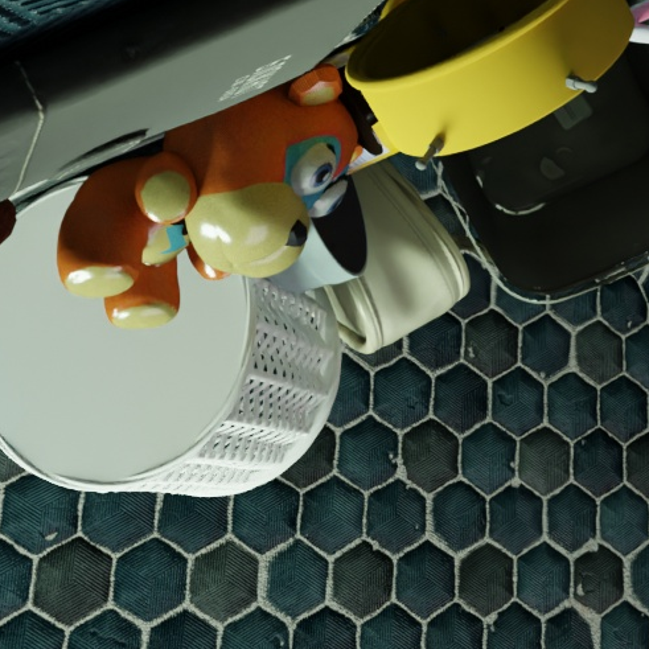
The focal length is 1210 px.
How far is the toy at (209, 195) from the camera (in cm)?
58.1
